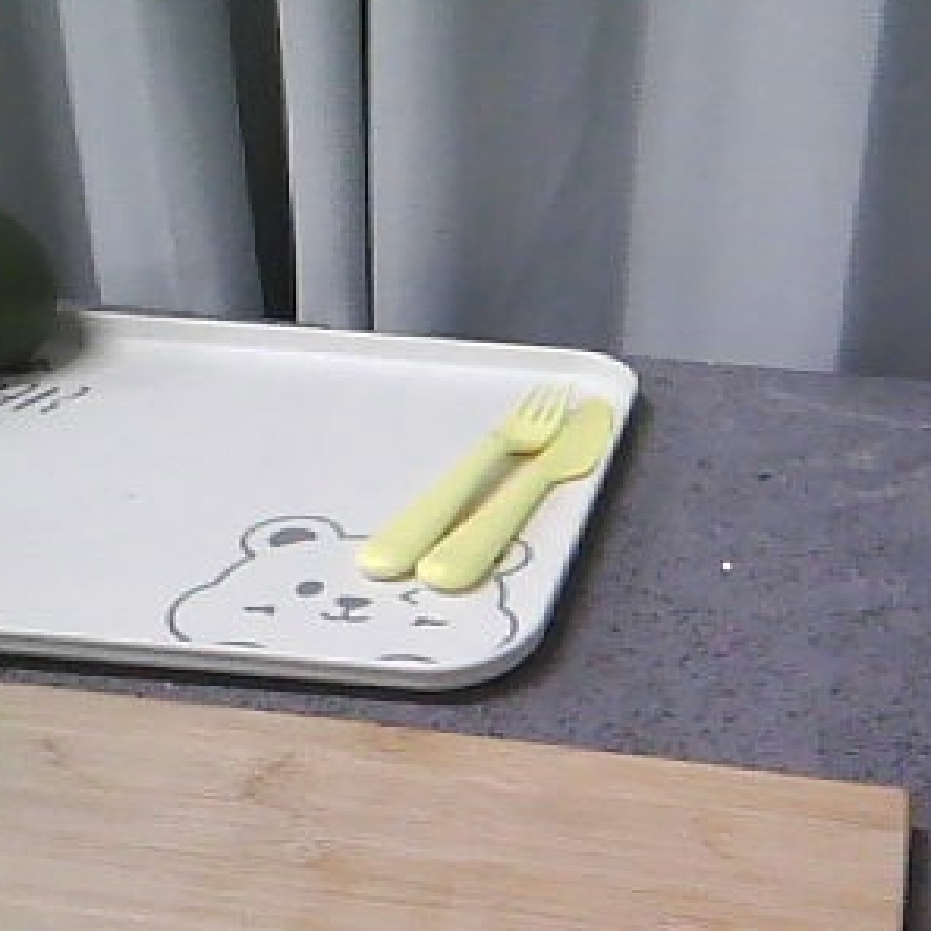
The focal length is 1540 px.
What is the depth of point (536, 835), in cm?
40.1
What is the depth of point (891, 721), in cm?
47.9
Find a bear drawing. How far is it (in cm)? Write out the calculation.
Pixel: (290, 596)
Endpoints: (219, 576), (507, 605)
Span in pixels = sqrt((507 - 219)^2 + (605 - 576)^2) = 289 px
Physical span ≈ 10.1 cm
Depth = focal length * physical span / span in pixels = 1540 * 10.1 / 289 = 53.8 cm
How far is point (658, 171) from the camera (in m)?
0.724
